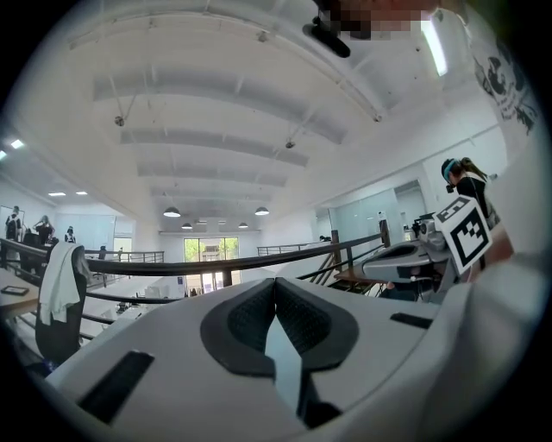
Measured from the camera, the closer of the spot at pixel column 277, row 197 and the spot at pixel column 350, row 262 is the spot at pixel column 350, row 262.
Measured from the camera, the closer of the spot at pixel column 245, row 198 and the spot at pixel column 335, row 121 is the spot at pixel column 335, row 121.
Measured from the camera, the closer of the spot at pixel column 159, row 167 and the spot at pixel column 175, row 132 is the spot at pixel column 175, row 132.
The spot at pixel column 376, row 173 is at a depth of 2.52 metres.
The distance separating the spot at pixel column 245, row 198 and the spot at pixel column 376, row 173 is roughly 4.84 metres.
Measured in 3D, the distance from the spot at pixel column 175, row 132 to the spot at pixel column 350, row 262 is 4.31 metres.
